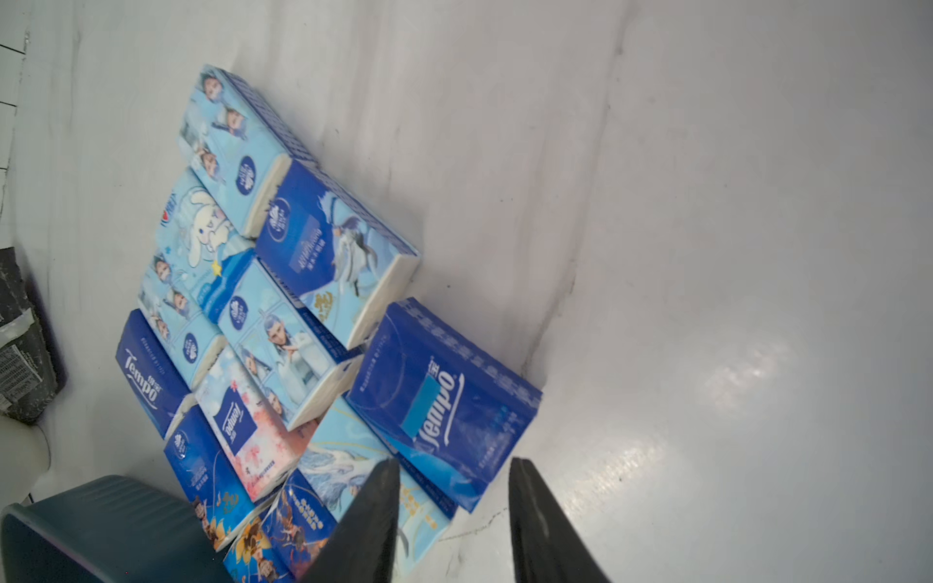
viewer distance to the dark blue packet at pixel column 443, row 399:
13.1 cm
side shift to align with the dark blue packet at pixel column 443, row 399:
Left 0.5 cm
